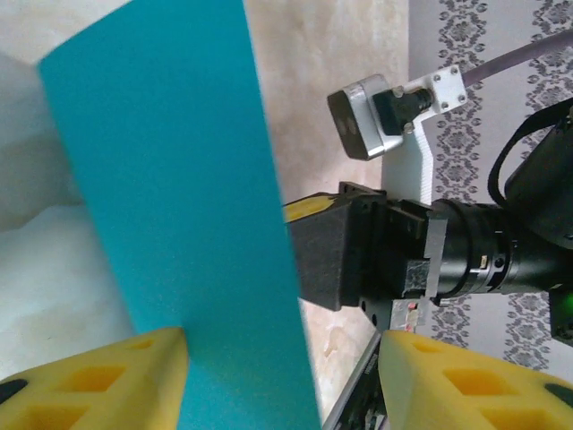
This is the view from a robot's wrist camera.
Input: What's the planar correction from the current tool axis to the teal sheet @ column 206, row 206?
Output: Left by 1.8 cm; up by 3.8 cm
Input: Forward distance along the tool axis, fingertips to the teal sheet?
Output: 0.6 cm
